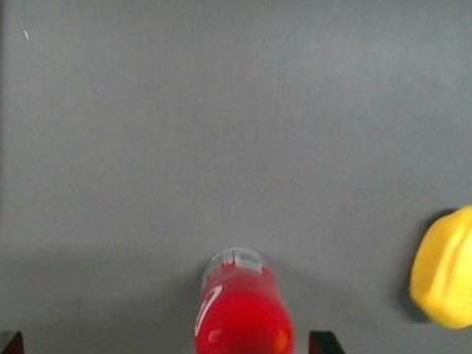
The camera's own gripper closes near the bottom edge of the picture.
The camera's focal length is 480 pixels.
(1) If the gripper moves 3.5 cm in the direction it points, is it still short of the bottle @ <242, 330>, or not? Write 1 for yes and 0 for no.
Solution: 1
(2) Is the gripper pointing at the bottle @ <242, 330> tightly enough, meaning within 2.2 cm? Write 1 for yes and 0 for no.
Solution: 0
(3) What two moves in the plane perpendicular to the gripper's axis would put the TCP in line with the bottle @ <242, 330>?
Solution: 3.4 cm to the right / 3.1 cm down
